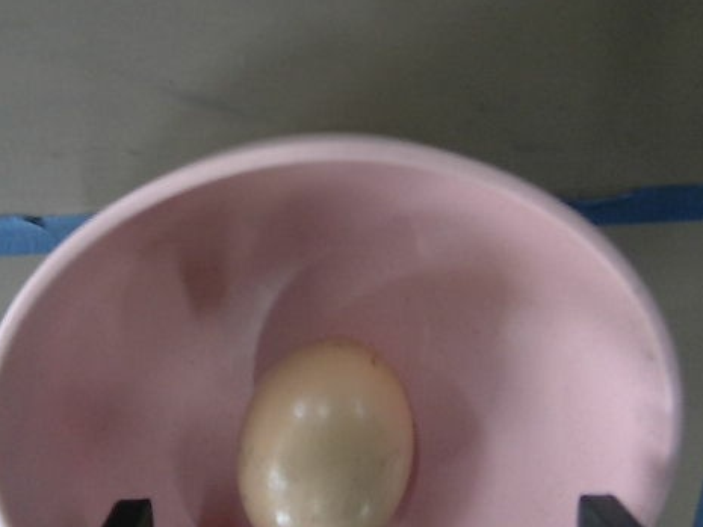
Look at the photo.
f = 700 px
What is the distance between the camera and the egg at pixel (324, 450) in m? Number only.
0.161
Which is farther away in this picture, the pink bowl at pixel (499, 320) or the spot at (153, 228)?
pink bowl at pixel (499, 320)
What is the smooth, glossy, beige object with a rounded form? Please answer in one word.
Egg
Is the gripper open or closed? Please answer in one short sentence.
The gripper is open.
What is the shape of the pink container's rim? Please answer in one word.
Round
